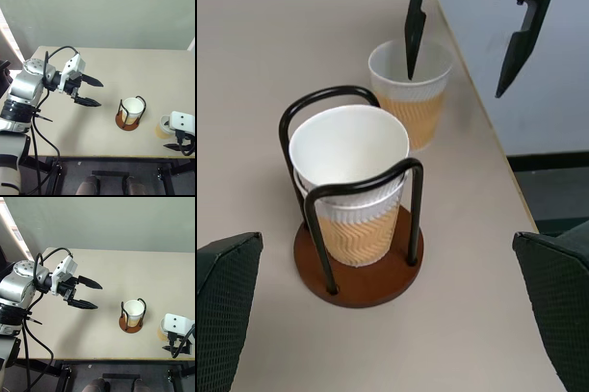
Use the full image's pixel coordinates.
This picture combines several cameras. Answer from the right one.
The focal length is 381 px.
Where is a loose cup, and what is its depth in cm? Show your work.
Position in the image: (415, 92)
Opposite edges: (371, 84), (443, 100)
Span in pixels = sqrt((443 - 371)**2 + (100 - 84)**2) = 74 px
Physical span ~ 6.4 cm
Depth = focal length * physical span / span in pixels = 381 * 6.4 / 74 = 33.0 cm
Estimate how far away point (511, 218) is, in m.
0.31
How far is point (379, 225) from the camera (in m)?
0.24
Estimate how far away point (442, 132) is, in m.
0.38
